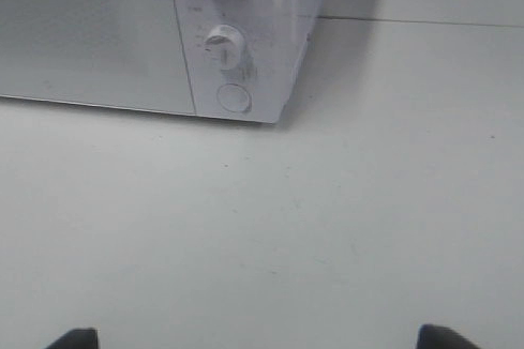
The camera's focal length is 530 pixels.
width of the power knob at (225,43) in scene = 38 millimetres.
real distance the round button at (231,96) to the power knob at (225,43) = 73 millimetres.
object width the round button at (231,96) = 34 millimetres.
